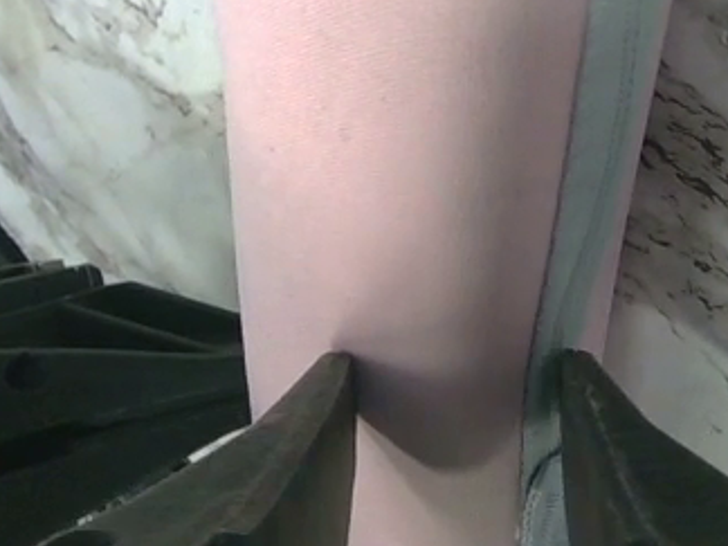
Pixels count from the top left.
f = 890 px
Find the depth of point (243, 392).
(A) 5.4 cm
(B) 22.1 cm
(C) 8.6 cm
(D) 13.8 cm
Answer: (B) 22.1 cm
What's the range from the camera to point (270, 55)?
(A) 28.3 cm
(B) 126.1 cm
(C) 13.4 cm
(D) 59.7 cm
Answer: (C) 13.4 cm
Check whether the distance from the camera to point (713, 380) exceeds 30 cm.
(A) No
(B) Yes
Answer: (A) No
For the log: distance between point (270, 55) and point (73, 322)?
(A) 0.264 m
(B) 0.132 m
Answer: (B) 0.132 m
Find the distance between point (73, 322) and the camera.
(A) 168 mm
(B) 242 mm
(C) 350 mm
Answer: (B) 242 mm
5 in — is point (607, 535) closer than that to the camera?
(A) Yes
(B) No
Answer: (A) Yes
